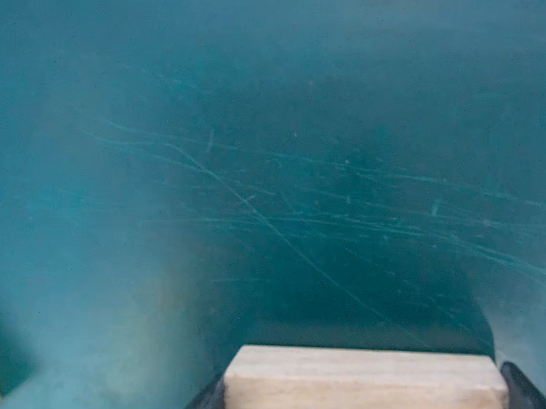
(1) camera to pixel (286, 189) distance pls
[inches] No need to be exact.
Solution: 4
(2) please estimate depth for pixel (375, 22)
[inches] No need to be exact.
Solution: 3
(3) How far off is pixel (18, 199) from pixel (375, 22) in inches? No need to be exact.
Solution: 5
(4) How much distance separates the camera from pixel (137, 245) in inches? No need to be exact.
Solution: 4
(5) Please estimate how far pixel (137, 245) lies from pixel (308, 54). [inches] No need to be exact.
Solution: 3
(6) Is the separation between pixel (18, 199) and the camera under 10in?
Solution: Yes.
